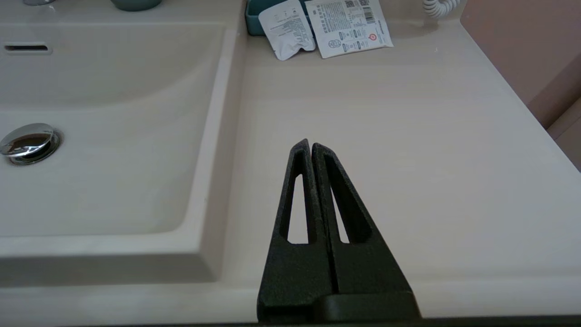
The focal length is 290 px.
- Measured from the camera, is the surface at column 537, row 272 farther than the surface at column 276, row 21? (Y/N)
= N
- Tell me how far into the scene the surface at column 46, row 244 sits, measured from the camera. Answer in millimeters. Number only.
= 213
- checking depth order, the surface at column 133, row 40 or the surface at column 499, row 292 nearer the camera?
= surface at column 499, row 292
- Is the surface at column 326, row 139 further away from the camera than the surface at column 152, row 263? (Y/N)
= Y
- Quick check: how far is the surface at column 46, row 244 from the surface at column 326, row 139, in millimeters? Number only.
= 273
